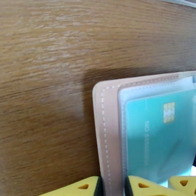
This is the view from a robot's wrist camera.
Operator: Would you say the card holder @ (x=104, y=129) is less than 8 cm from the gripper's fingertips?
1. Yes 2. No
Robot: 1. Yes
